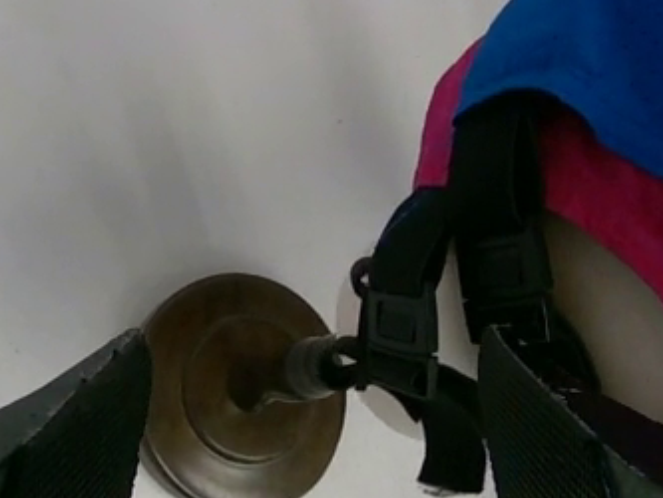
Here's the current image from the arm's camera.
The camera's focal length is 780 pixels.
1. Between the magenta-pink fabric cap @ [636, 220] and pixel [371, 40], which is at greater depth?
pixel [371, 40]
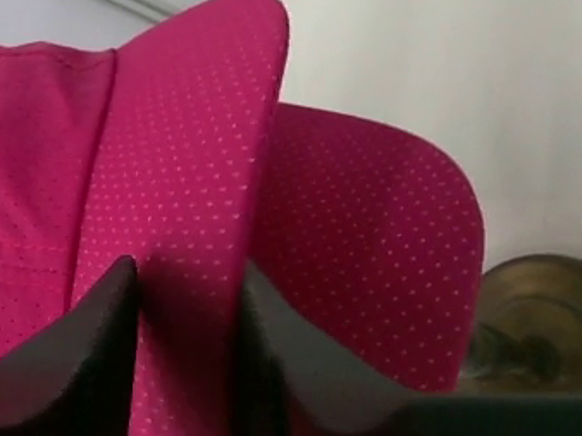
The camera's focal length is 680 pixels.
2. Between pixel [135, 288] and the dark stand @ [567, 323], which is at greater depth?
the dark stand @ [567, 323]
